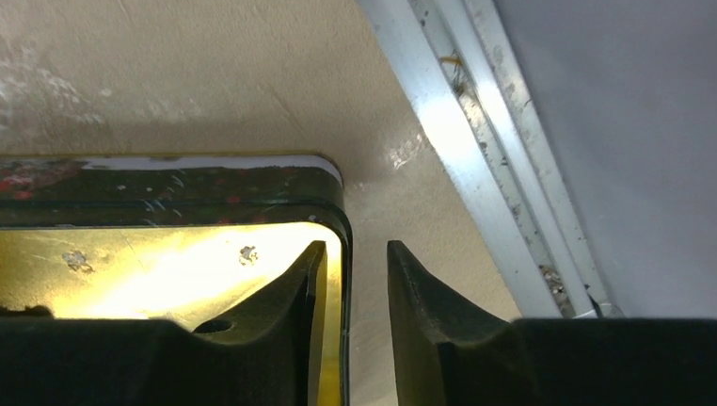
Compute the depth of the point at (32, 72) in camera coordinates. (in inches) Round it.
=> Somewhere near 6in.
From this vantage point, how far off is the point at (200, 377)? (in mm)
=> Estimated at 40mm.
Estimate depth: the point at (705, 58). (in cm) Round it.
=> Estimated at 10cm.
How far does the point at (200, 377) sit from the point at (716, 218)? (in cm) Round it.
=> Just about 16cm.
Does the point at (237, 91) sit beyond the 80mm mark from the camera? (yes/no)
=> Yes.
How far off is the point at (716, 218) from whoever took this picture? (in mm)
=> It's 131mm away.
